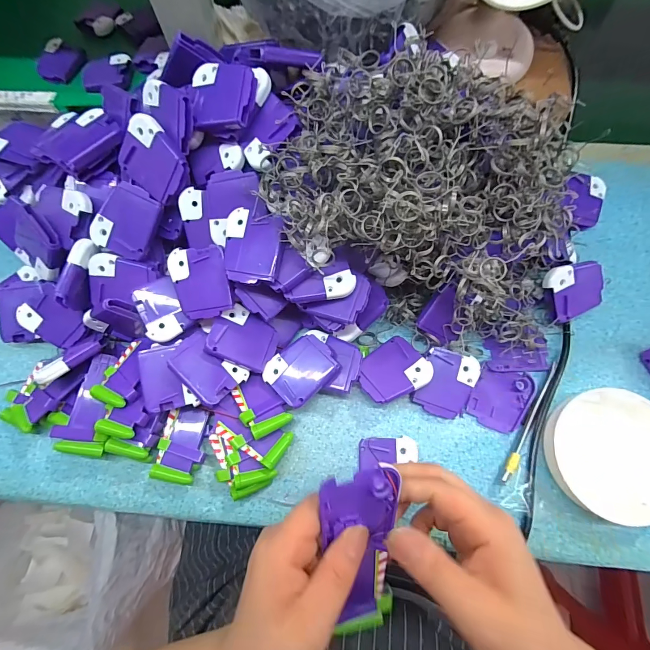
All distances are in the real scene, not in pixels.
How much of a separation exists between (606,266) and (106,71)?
629 mm

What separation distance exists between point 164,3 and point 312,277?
0.815 feet

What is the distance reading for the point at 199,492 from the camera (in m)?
0.317

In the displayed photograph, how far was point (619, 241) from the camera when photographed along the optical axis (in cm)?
38.2

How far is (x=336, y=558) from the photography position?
20.6 centimetres

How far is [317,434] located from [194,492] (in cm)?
12.4

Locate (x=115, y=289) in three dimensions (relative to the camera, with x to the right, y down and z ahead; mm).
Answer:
(-193, -32, 318)

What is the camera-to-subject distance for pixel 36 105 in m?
0.350

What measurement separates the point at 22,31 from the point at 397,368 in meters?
0.742

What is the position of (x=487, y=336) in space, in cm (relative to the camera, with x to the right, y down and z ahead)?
(16.0, 1.1, 34.8)

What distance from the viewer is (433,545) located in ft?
0.644

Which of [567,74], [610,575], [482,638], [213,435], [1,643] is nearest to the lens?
[482,638]

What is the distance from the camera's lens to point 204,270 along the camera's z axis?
0.301 m

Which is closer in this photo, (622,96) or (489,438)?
(489,438)

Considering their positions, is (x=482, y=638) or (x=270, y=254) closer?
(x=482, y=638)

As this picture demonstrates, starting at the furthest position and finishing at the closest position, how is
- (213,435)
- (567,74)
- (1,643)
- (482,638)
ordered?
(1,643) > (567,74) > (213,435) > (482,638)

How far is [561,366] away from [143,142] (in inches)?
16.68

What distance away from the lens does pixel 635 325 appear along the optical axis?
1.170 ft

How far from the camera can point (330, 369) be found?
0.312 m

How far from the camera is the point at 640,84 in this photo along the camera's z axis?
0.795 metres

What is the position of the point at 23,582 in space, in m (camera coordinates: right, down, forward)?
(-0.587, 0.501, 0.657)

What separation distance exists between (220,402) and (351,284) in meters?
0.160
